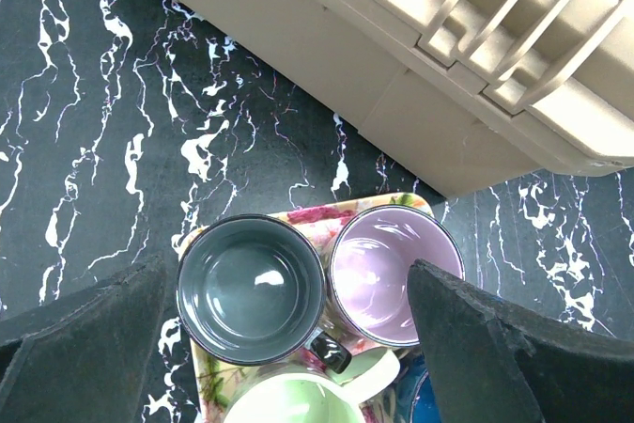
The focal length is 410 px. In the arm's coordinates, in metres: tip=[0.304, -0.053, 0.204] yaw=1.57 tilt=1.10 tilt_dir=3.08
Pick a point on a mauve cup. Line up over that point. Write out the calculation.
Mauve cup: at (392, 235)
Where the gripper would land: (261, 286)
Error right in the picture ≈ 0.091 m
Error up in the picture ≈ 0.035 m
Picture right, in the arm's axes = (cos(yaw), sin(yaw)) = (cos(1.57), sin(1.57)) = (0.001, 1.000)
Picture up, in the arm's axes = (-sin(yaw), cos(yaw)) = (-1.000, 0.001)
Move = error right · picture right + error up · picture up = 0.091 · (0.001, 1.000) + 0.035 · (-1.000, 0.001) = (-0.035, 0.091) m
Goal = tip + move = (0.304, -0.053) + (-0.035, 0.091) = (0.269, 0.038) m
Length of the move = √((-0.035)² + 0.091²) = 0.097 m
Lined up to begin with (within 0.02 m)? 0.097 ≥ 0.02, so no
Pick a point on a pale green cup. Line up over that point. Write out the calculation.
Pale green cup: at (295, 402)
Where the gripper would land: (261, 286)
Error right in the picture ≈ 0.020 m
Error up in the picture ≈ -0.075 m
Picture right, in the arm's axes = (cos(yaw), sin(yaw)) = (cos(1.57), sin(1.57)) = (0.001, 1.000)
Picture up, in the arm's axes = (-sin(yaw), cos(yaw)) = (-1.000, 0.001)
Move = error right · picture right + error up · picture up = 0.020 · (0.001, 1.000) + (-0.075) · (-1.000, 0.001) = (0.075, 0.020) m
Goal = tip + move = (0.304, -0.053) + (0.075, 0.020) = (0.379, -0.033) m
Length of the move = √(0.075² + 0.020²) = 0.078 m
Lined up to begin with (within 0.02 m)? 0.078 ≥ 0.02, so no
